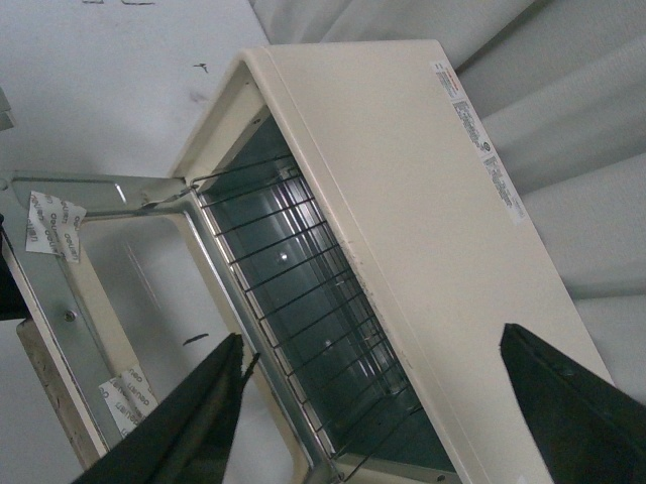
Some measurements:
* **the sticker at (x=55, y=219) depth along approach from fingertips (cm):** 10.4
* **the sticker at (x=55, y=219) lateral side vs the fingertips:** left
